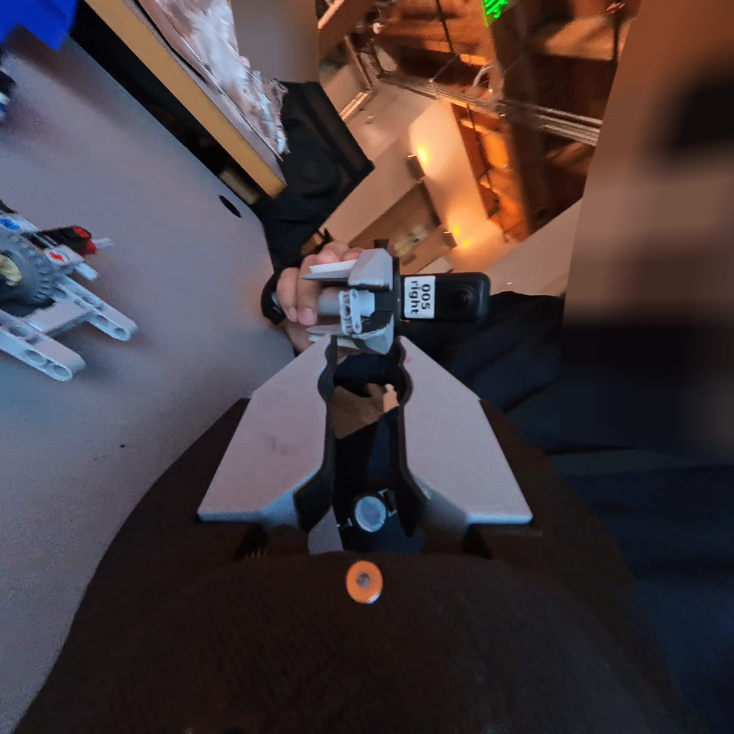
1. Say whether the spot at pixel x=565, y=85 is located less than 500 centimetres from the camera that shot this.
A. No
B. Yes
B. Yes
2. How far into the scene is the spot at pixel x=492, y=547, counting from the camera?
A. 11.3 centimetres
B. 5.8 centimetres
B. 5.8 centimetres
3. Distance from camera: which is greater, the spot at pixel x=335, y=30 or the spot at pixel x=181, y=337?
A. the spot at pixel x=181, y=337
B. the spot at pixel x=335, y=30
B. the spot at pixel x=335, y=30
4. Which is the far one, the spot at pixel x=498, y=391 or the spot at pixel x=48, y=500?
A. the spot at pixel x=498, y=391
B. the spot at pixel x=48, y=500
A. the spot at pixel x=498, y=391
5. Work out how far the spot at pixel x=144, y=484 is from the camera's viewpoint.
A. 8.7 centimetres
B. 17.3 centimetres
C. 24.3 centimetres
D. 12.3 centimetres
D. 12.3 centimetres
